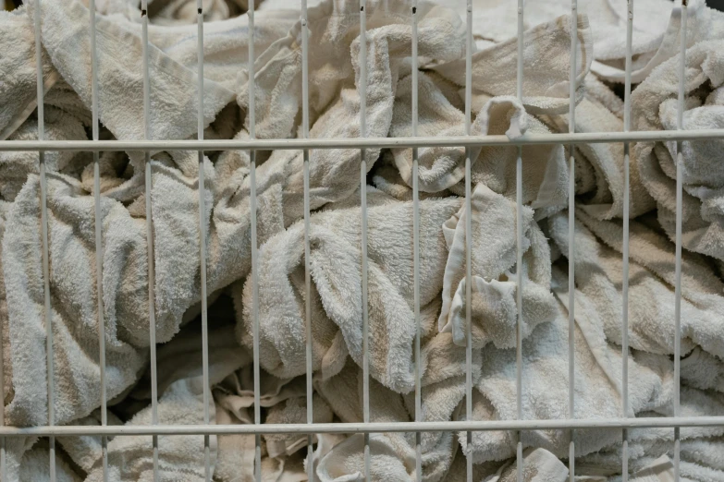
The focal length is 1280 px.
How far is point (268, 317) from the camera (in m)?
1.179
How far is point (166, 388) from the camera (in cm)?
124.1
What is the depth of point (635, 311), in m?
1.229
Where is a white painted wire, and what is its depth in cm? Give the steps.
Position in the image: (361, 140)
Edge pixels: (0, 146), (721, 135)
Apparent size = sqrt((721 - 0)**2 + (146 - 135)**2) = 721 px
Physical size ~ 64.3 cm
Depth = focal length * physical size / apparent size = 1280 * 64.3 / 721 = 114.2 cm
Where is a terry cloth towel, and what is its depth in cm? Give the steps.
Position in the image: (346, 291)
Edge pixels: (248, 346), (459, 206)
Apparent size = sqrt((459 - 248)**2 + (346 - 206)**2) = 253 px
Physical size ~ 23.2 cm
Depth = focal length * physical size / apparent size = 1280 * 23.2 / 253 = 117.4 cm
